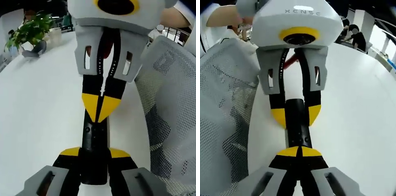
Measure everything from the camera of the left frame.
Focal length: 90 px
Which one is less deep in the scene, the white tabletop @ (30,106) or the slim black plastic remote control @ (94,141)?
the slim black plastic remote control
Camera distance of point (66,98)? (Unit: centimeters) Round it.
18 cm
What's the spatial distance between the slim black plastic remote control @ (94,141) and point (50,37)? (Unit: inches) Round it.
24 in
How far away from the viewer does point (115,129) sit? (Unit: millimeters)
142 mm
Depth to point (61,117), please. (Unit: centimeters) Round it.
15 cm
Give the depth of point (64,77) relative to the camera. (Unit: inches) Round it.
9 in
